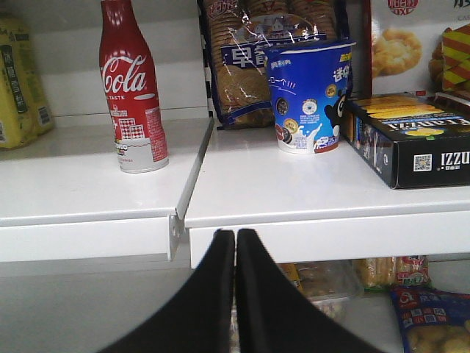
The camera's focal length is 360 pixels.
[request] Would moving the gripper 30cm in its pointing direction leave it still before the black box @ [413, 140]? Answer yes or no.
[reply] no
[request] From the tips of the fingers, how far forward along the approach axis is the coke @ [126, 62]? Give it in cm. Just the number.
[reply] 24.9
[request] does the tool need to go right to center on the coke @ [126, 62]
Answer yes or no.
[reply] no
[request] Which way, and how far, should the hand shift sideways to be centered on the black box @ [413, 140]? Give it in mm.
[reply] right 134
